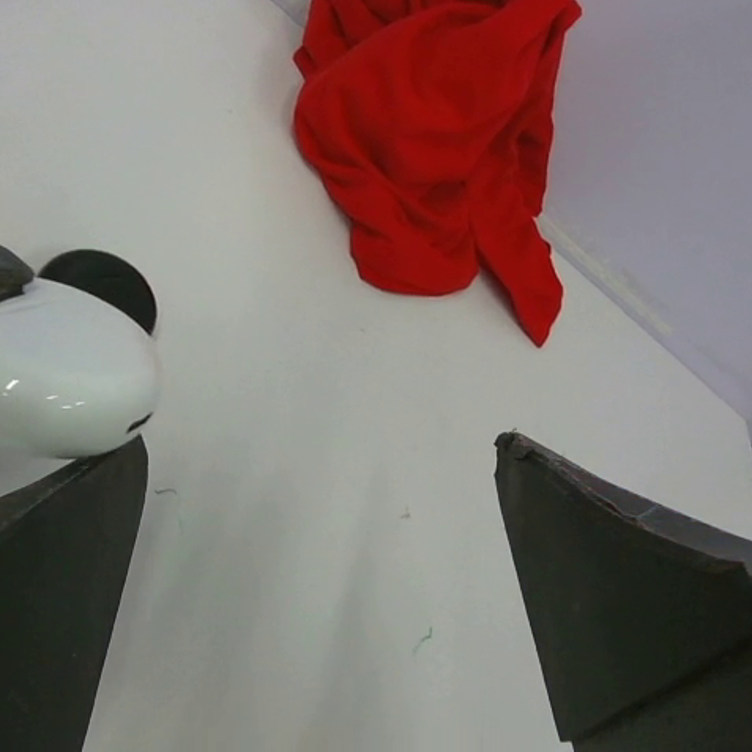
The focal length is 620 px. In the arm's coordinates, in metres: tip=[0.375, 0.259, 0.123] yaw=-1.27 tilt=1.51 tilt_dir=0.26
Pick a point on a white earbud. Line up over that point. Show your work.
White earbud: pixel (46, 372)
Spot straight below the gripper: (155, 566)
Gap right in the image ≈ -0.065 m
Gap up in the image ≈ -0.009 m (measured in the arm's xy plane; from this camera angle, the point appears above the landing spot)
Image right, in the arm's axes = (cos(yaw), sin(yaw)) = (cos(-1.27), sin(-1.27)) = (0.296, -0.955)
Image up, in the arm's axes = (-sin(yaw), cos(yaw)) = (0.955, 0.296)
Move = gap right * image right + gap up * image up = -0.065 * (0.296, -0.955) + (-0.009) * (0.955, 0.296) = (-0.028, 0.059) m
Target = tip + move = (0.375, 0.259) + (-0.028, 0.059) = (0.347, 0.318) m
Distance to move = sqrt((-0.028)^2 + 0.059^2) = 0.065 m
Lined up before the move (within 0.02 m)? 0.065 >= 0.02, so no
